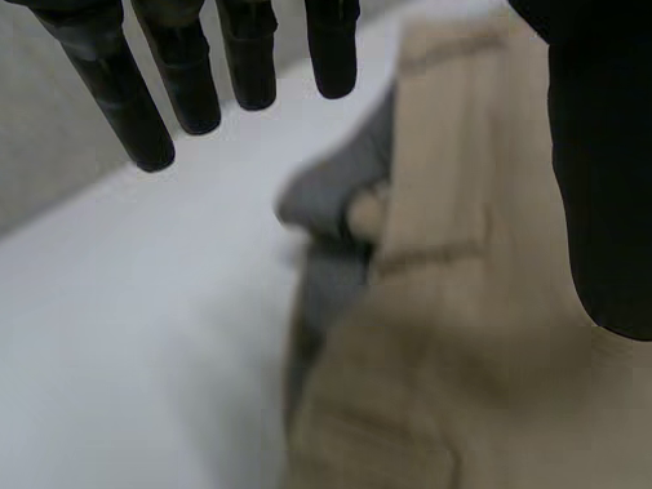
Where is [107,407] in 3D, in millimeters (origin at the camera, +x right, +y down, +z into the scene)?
(-126, 94, 292)

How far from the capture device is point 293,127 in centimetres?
58.9

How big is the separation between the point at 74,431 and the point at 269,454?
5.07 inches

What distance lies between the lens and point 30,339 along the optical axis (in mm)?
380

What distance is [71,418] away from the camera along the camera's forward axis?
295 mm

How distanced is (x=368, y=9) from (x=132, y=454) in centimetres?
68.3

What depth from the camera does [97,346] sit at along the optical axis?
34.2cm

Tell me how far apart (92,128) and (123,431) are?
1.420ft

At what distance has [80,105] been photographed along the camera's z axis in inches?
23.06

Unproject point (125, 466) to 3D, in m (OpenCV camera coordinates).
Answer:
(-0.101, 0.112, 0.253)

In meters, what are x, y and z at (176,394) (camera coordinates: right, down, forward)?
(-0.084, 0.084, 0.283)

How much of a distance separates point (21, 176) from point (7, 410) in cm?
33.9

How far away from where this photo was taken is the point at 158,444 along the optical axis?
0.258 m

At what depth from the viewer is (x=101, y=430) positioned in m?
0.279

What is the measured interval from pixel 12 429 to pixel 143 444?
10.7cm

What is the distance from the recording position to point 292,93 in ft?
2.210

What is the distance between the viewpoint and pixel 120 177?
2.051 feet

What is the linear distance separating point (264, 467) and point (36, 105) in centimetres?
50.8
